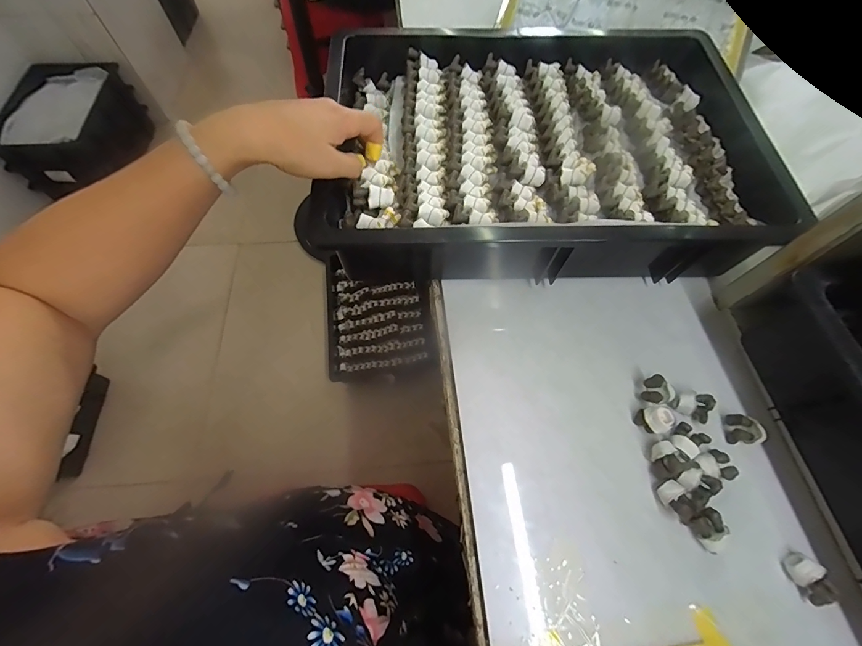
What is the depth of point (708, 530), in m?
0.287
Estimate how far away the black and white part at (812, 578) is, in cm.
28.0
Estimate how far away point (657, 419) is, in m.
0.317
